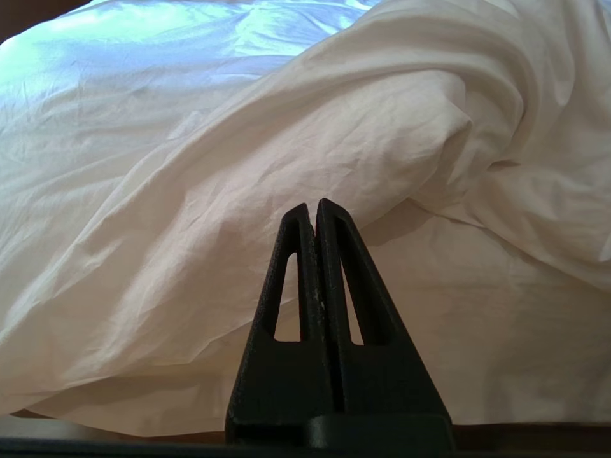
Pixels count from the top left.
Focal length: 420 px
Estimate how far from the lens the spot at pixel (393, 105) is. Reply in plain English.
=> It's roughly 24.0 cm from the lens.
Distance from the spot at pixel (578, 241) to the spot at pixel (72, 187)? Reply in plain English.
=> ~43.3 cm
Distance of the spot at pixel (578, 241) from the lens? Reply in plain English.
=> The depth is 36.9 cm.
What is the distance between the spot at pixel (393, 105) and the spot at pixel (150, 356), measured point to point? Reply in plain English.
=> Looks like 22.2 cm.
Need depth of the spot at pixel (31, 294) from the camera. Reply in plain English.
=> About 29.3 cm.
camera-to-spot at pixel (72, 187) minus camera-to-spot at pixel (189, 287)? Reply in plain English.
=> Something like 8.6 cm.
